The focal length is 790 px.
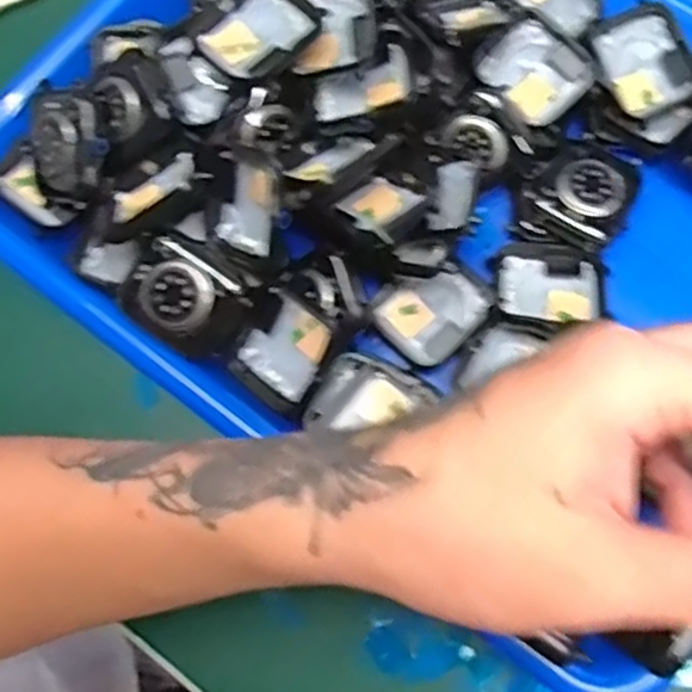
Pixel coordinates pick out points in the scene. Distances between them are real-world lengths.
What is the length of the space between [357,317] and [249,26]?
4.64 inches

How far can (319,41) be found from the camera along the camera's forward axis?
0.296 metres

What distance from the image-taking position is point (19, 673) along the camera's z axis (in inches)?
29.17

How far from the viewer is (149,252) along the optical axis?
298 mm

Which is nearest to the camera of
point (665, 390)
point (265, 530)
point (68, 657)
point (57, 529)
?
point (665, 390)

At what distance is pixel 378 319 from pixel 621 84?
0.450ft

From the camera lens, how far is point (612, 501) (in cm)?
17.9

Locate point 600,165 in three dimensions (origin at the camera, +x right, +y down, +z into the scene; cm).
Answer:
(10.1, -7.2, 30.0)

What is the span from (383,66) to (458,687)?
0.762ft

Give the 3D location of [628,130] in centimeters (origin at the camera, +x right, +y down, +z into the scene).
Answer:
(11.5, -8.8, 30.4)

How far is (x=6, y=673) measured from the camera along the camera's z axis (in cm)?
74.0

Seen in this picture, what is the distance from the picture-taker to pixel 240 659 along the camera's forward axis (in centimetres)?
28.4

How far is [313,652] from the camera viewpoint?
28.8 cm

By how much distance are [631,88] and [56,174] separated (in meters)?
0.229

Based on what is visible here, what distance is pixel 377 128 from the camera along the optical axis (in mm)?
291

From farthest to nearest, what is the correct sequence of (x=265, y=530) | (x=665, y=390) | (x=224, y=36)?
(x=224, y=36) > (x=265, y=530) > (x=665, y=390)

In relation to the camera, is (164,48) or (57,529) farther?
(164,48)

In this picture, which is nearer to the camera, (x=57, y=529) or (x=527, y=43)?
(x=57, y=529)

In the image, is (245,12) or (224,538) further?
(245,12)

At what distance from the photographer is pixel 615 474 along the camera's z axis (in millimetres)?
177

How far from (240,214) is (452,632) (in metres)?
0.174

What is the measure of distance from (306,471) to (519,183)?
0.166 m

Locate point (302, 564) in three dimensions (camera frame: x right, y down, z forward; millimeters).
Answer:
(-10, 54, 201)
